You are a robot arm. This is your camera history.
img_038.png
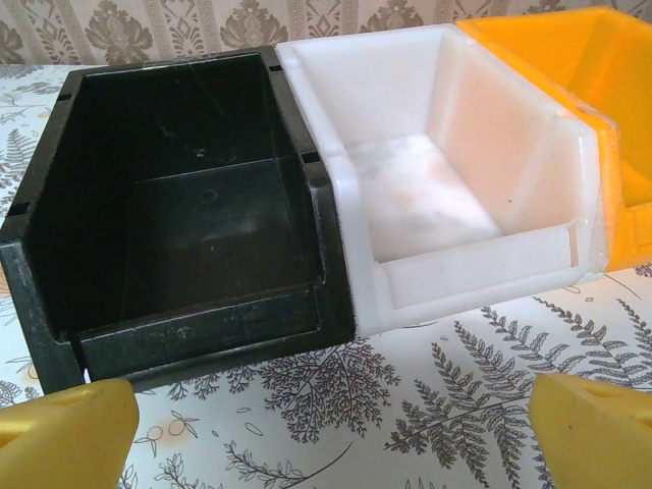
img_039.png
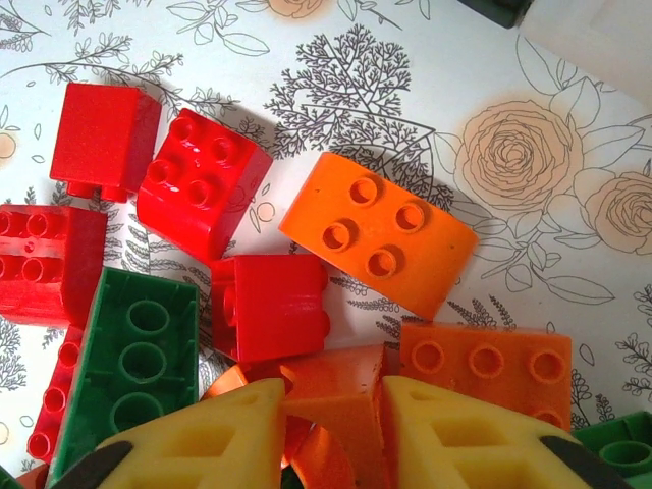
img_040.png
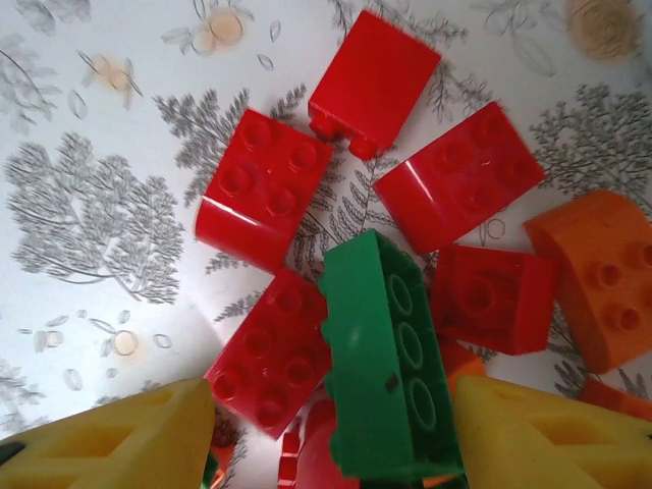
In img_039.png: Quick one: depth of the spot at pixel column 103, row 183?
About 5.7 inches.
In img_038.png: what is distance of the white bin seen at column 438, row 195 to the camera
About 10.5 inches.
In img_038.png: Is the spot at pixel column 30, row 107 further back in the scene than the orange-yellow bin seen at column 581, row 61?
Yes.
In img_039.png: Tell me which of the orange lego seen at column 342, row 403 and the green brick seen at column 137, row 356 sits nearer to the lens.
The orange lego.
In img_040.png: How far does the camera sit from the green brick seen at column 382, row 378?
About 3.8 inches.
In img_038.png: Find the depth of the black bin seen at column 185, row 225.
About 9.8 inches.
